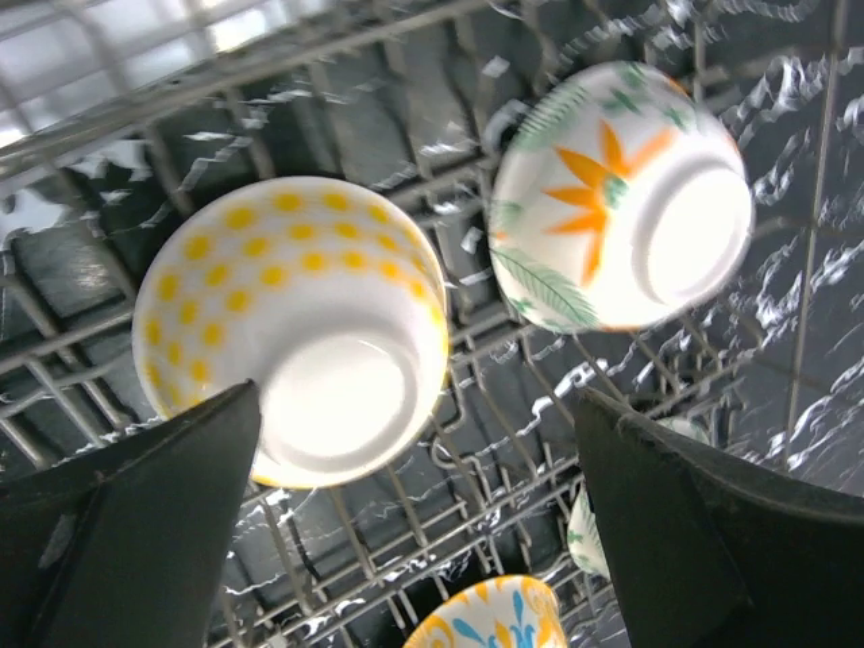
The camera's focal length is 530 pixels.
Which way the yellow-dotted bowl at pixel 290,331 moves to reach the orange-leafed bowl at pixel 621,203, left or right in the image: right.
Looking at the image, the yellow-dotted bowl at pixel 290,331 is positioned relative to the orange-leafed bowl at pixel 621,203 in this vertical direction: down.
